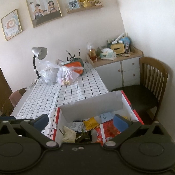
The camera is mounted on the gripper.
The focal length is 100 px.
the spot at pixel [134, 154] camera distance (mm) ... 42
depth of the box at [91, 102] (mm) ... 408
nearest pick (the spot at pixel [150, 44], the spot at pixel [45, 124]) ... spot at pixel [45, 124]
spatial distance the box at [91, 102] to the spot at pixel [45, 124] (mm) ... 310
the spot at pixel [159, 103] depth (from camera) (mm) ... 768
